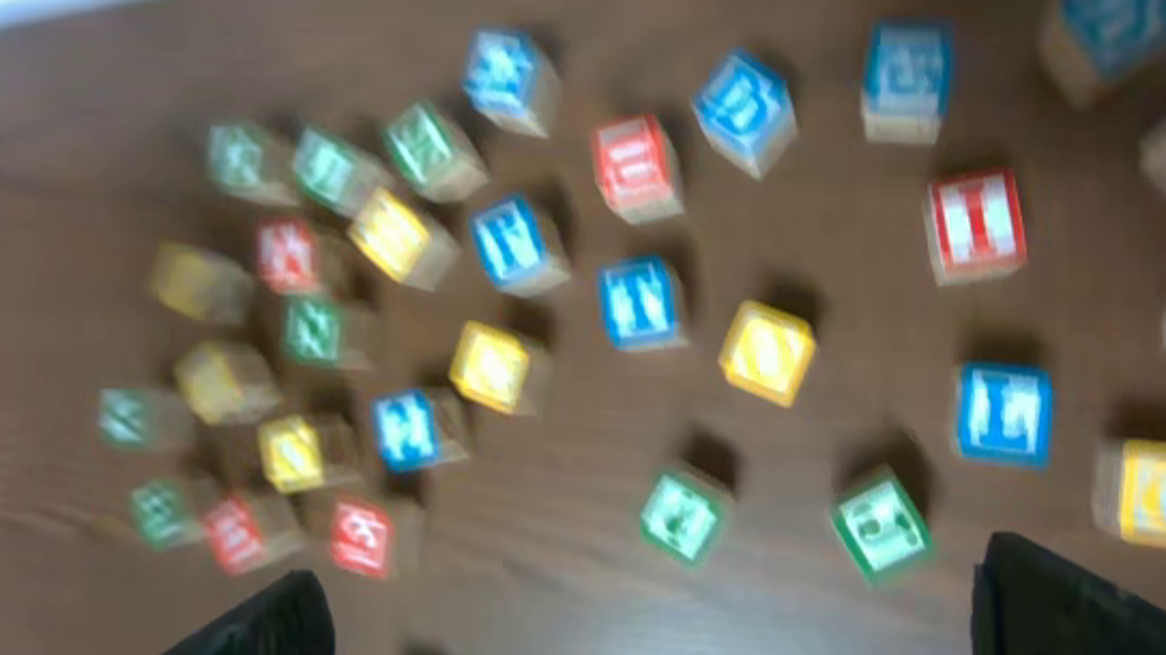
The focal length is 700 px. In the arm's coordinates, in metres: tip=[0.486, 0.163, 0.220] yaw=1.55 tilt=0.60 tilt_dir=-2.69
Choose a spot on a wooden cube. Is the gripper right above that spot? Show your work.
Wooden cube: at (632, 149)
Going straight down, the gripper lands at: (786, 489)
Gap right in the image: about -0.061 m
Gap up in the image: about 0.149 m
Image right, in the arm's axes = (cos(yaw), sin(yaw)) = (cos(1.55), sin(1.55)) = (0.021, 1.000)
Image up, in the arm's axes = (-sin(yaw), cos(yaw)) = (-1.000, 0.021)
Move = gap right * image right + gap up * image up = -0.061 * (0.021, 1.000) + 0.149 * (-1.000, 0.021) = (-0.150, -0.058) m
New position = tip + move = (0.486, 0.163) + (-0.150, -0.058) = (0.336, 0.105) m
Length of the move = sqrt((-0.150)^2 + (-0.058)^2) = 0.161 m
Lined up (within 0.02 m)? 0.161 >= 0.02, so no
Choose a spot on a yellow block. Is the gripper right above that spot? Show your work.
Yellow block: at (771, 344)
Going straight down, the gripper lands at: (786, 489)
Gap right in the image: about -0.002 m
Gap up in the image: about 0.061 m
Image right, in the arm's axes = (cos(yaw), sin(yaw)) = (cos(1.55), sin(1.55)) = (0.021, 1.000)
Image up, in the arm's axes = (-sin(yaw), cos(yaw)) = (-1.000, 0.021)
Move = gap right * image right + gap up * image up = -0.002 * (0.021, 1.000) + 0.061 * (-1.000, 0.021) = (-0.061, -0.001) m
New position = tip + move = (0.486, 0.163) + (-0.061, -0.001) = (0.425, 0.162) m
Length of the move = sqrt((-0.061)^2 + (-0.001)^2) = 0.061 m
Lined up (within 0.02 m)? 0.061 >= 0.02, so no
